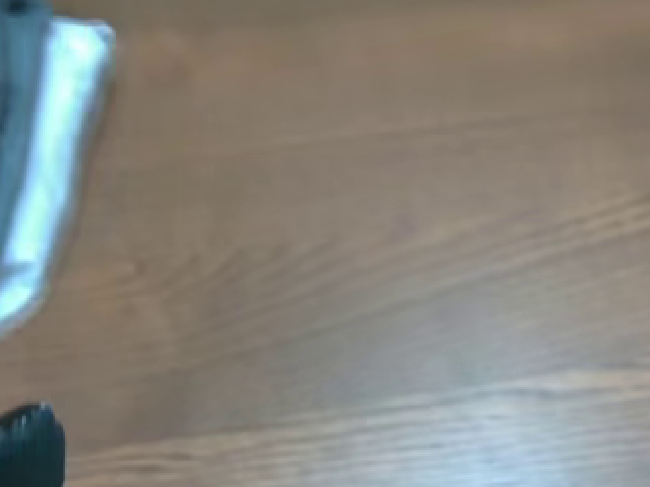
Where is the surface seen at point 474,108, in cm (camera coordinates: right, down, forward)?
(11.8, -10.6, 49.5)

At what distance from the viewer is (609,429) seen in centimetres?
34.4

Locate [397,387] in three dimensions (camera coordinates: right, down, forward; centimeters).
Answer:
(4.2, 8.2, 36.6)

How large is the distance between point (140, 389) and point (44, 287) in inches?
3.98

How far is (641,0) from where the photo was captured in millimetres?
568

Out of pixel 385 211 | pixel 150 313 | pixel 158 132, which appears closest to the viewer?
pixel 150 313

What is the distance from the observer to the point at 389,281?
16.05 inches

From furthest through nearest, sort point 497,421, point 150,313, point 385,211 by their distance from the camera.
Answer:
point 385,211, point 150,313, point 497,421

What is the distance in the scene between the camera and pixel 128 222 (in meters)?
0.445

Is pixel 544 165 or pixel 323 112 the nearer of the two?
pixel 544 165

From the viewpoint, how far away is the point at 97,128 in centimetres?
50.1

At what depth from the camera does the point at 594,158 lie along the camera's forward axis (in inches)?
18.09

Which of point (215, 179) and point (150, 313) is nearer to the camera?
point (150, 313)

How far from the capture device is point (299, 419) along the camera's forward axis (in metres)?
0.359

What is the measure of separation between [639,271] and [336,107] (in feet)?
0.831

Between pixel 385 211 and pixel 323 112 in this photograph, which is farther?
pixel 323 112

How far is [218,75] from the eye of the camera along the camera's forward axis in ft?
1.743

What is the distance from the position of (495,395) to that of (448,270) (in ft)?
0.287

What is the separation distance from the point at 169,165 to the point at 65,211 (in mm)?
77

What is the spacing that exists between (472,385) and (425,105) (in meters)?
0.235

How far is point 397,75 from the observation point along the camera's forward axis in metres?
0.522

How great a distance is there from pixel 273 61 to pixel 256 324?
24.9 cm

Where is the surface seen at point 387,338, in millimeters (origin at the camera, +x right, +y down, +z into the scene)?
(38, 57, 385)
